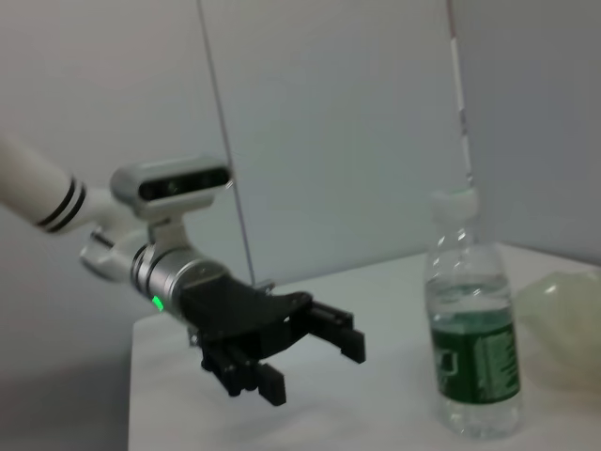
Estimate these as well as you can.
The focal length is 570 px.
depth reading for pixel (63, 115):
31.6 inches
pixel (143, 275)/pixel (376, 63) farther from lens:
pixel (376, 63)
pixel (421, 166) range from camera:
38.4 inches
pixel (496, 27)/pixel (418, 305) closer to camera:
pixel (418, 305)
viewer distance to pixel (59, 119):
31.6 inches
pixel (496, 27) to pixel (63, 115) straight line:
25.3 inches
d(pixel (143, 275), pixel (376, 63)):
23.2 inches
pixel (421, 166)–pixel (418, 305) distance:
13.1 inches
